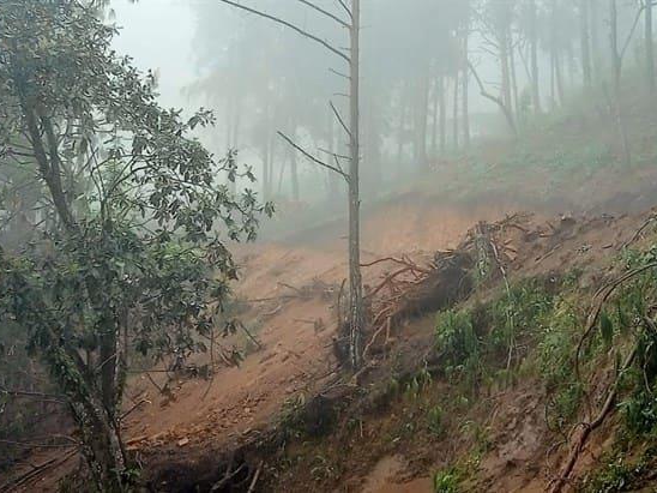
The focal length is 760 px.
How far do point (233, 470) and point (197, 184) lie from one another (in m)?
3.59

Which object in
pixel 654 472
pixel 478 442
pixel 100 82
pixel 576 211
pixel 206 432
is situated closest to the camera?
pixel 654 472

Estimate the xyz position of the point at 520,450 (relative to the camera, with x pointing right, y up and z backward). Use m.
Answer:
(1.72, -1.83, -6.77)

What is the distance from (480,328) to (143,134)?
4713mm

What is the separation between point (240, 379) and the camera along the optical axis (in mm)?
13518

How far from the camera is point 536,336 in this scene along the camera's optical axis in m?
8.27

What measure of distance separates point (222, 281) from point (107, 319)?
56.9 inches

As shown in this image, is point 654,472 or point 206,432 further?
point 206,432

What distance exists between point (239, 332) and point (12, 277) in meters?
9.84

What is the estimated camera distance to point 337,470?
28.6ft

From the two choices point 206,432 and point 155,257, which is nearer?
point 155,257

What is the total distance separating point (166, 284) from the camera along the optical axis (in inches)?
339

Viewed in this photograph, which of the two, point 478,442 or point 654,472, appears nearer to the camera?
point 654,472

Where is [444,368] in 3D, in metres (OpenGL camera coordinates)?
(1.36, -1.44, -8.90)

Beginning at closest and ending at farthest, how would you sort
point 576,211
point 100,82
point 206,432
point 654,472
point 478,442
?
point 654,472
point 478,442
point 100,82
point 206,432
point 576,211

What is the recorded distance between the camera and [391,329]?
1076 cm

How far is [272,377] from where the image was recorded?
12.7 m

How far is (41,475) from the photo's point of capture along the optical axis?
12515 mm

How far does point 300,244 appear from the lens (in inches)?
1078

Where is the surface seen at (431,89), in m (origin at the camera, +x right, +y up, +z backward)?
(5.15, 7.89, -37.96)

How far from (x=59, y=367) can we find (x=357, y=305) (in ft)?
12.7

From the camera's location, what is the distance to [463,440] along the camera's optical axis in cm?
768

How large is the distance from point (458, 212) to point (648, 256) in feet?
59.1
